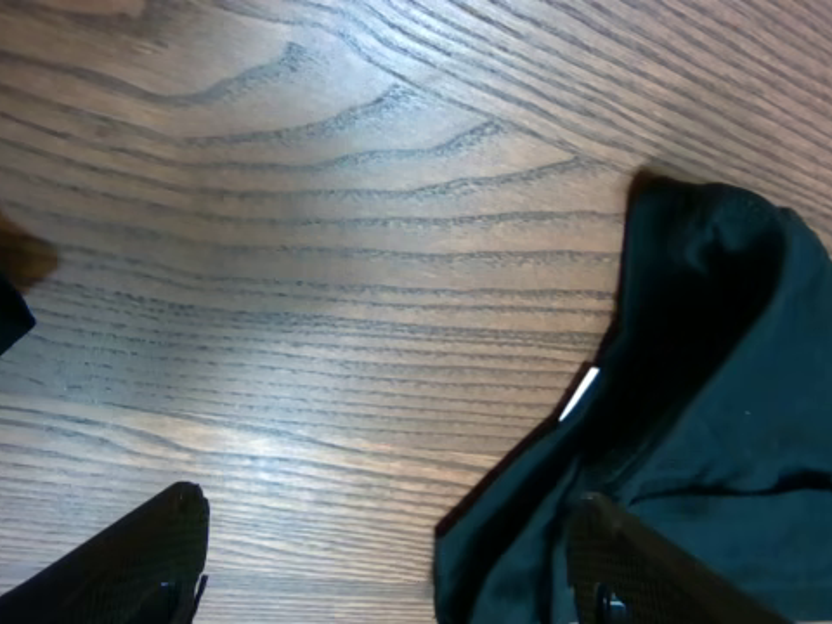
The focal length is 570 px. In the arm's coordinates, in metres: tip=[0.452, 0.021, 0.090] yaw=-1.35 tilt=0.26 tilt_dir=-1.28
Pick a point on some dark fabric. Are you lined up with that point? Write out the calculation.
Dark fabric: at (754, 427)
Where the gripper would land: (313, 292)
Gap right in the image ≈ 0.184 m
Gap up in the image ≈ -0.074 m
Image right, in the arm's axes = (cos(yaw), sin(yaw)) = (cos(-1.35), sin(-1.35)) = (0.219, -0.976)
Image up, in the arm's axes = (-sin(yaw), cos(yaw)) = (0.976, 0.219)
Move = gap right × image right + gap up × image up = 0.184 × (0.219, -0.976) + (-0.074) × (0.976, 0.219) = (-0.032, -0.196) m
New position = tip + move = (0.452, 0.021) + (-0.032, -0.196) = (0.420, -0.175) m
Distance to move = √((-0.032)² + (-0.196)²) = 0.199 m
Lined up (within 0.02 m)? 0.199 ≥ 0.02, so no
